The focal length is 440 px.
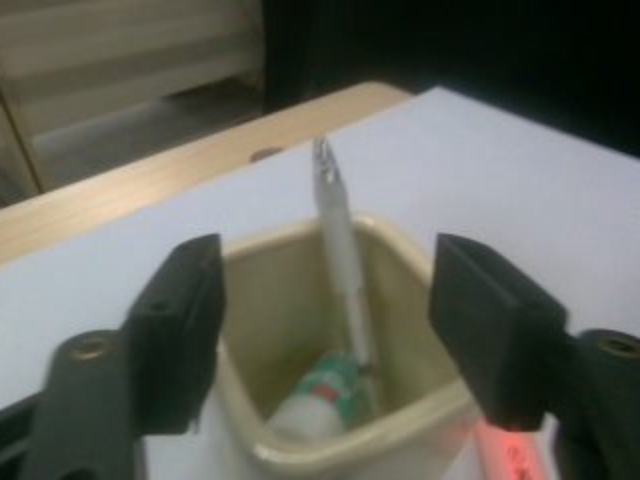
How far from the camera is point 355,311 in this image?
161 millimetres

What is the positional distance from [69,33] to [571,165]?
1.33m

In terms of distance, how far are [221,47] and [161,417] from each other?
1.74 meters

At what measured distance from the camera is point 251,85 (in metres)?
2.08

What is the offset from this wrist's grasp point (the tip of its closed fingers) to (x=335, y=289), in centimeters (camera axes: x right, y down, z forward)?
(0.5, 1.1, 4.8)

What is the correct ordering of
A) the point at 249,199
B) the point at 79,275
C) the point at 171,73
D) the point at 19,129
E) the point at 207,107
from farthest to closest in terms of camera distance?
the point at 207,107 > the point at 171,73 > the point at 19,129 > the point at 249,199 > the point at 79,275

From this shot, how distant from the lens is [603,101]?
0.60m

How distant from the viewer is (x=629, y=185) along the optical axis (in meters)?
0.41

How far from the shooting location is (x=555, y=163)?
429 mm

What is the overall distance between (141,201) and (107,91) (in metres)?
1.20

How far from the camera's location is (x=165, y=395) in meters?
0.07

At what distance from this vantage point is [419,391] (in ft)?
0.56

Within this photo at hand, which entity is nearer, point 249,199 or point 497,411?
point 497,411

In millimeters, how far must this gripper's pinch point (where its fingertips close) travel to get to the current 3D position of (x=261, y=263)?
47

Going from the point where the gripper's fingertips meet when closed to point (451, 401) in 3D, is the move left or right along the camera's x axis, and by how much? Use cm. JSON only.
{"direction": "right", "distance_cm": 3.1}

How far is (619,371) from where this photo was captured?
0.06 m

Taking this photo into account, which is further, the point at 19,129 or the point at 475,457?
the point at 19,129

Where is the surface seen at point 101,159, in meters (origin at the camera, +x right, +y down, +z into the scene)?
(-0.814, -0.301, 1.549)

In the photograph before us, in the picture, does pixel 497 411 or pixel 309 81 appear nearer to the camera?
pixel 497 411

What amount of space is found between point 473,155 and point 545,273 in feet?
0.52

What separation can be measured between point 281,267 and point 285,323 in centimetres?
3.0

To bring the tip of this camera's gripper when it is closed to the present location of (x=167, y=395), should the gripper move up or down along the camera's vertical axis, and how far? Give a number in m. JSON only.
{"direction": "down", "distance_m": 0.018}

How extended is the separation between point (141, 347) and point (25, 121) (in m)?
1.46

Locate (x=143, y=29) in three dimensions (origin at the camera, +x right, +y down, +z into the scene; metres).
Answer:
(-0.567, -0.675, 1.342)

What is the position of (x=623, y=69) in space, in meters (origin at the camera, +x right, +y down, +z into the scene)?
(0.381, -0.217, 0.577)

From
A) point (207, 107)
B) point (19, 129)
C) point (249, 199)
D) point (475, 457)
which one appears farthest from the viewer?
point (207, 107)

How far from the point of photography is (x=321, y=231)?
16.0 centimetres
